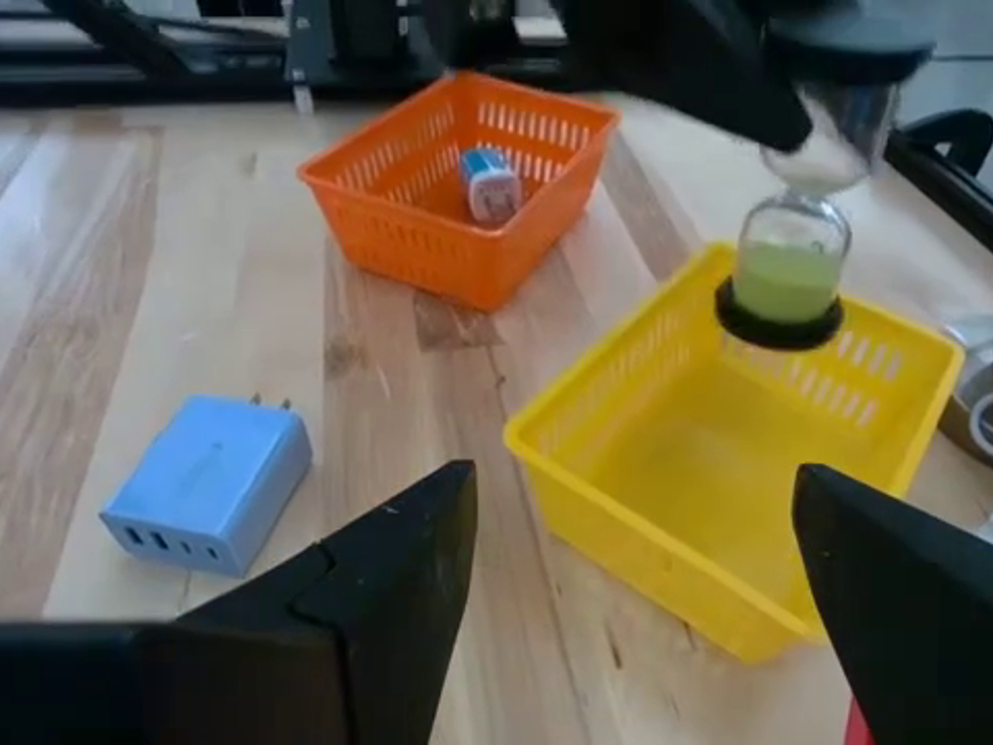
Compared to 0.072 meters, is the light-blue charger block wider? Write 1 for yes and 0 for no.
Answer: 0
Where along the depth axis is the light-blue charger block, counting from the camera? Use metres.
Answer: 0.217
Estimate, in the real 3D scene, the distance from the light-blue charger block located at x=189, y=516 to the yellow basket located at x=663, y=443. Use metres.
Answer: 0.178
